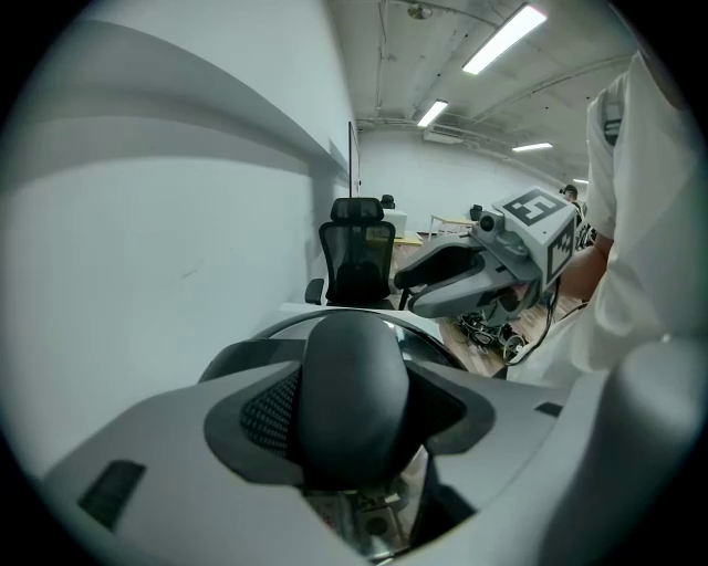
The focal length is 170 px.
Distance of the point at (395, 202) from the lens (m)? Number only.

4.399

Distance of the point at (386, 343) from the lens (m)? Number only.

0.108

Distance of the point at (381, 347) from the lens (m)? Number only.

0.105

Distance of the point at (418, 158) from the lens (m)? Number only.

3.975

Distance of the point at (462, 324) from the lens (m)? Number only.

1.482

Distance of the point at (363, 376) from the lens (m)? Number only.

0.091

